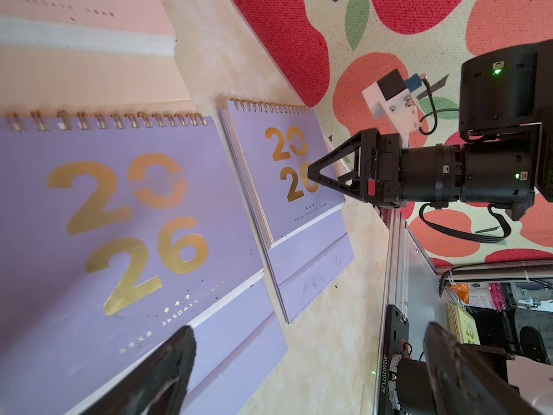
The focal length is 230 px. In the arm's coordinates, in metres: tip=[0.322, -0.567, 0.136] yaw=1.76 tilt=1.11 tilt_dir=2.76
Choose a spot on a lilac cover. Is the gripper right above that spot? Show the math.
Lilac cover: pixel (53, 349)
Spot straight below the gripper: (189, 321)
Offset right in the picture ≈ -0.067 m
Offset up in the picture ≈ -0.010 m
Picture right, in the arm's axes = (cos(yaw), sin(yaw)) = (cos(1.76), sin(1.76)) = (-0.188, 0.982)
Picture up, in the arm's axes = (-sin(yaw), cos(yaw)) = (-0.982, -0.188)
Move = offset right · picture right + offset up · picture up = -0.067 · (-0.188, 0.982) + (-0.010) · (-0.982, -0.188) = (0.022, -0.064) m
New position = tip + move = (0.322, -0.567) + (0.022, -0.064) = (0.344, -0.631) m
Distance to move = √(0.022² + (-0.064)²) = 0.068 m
Lined up (within 0.02 m)? 0.068 ≥ 0.02, so no
